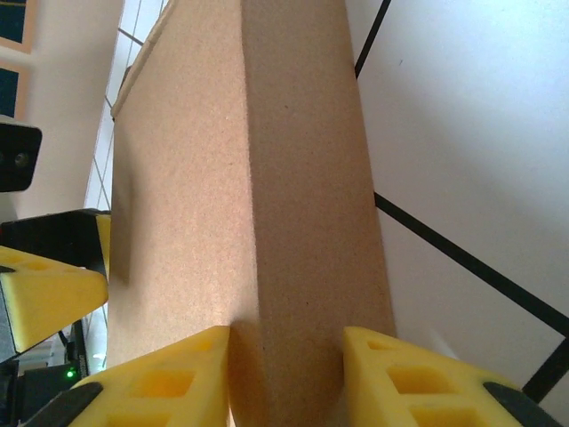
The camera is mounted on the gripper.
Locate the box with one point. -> (292, 196)
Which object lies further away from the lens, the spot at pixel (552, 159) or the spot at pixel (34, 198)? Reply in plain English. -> The spot at pixel (34, 198), I'd say.
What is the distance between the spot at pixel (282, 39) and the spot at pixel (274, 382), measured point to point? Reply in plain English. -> Estimated: 99 mm.
